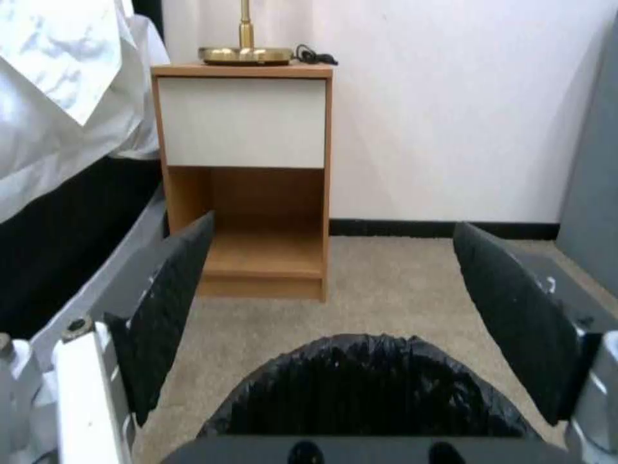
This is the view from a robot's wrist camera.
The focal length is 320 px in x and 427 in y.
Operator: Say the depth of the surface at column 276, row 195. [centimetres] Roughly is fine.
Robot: 107 cm.
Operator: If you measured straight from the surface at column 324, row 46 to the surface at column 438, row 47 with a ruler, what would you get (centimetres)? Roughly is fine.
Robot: My estimate is 35 cm.
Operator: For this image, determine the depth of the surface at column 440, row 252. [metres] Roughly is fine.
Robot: It's 1.05 m away.
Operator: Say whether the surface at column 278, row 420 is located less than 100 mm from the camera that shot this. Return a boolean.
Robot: false
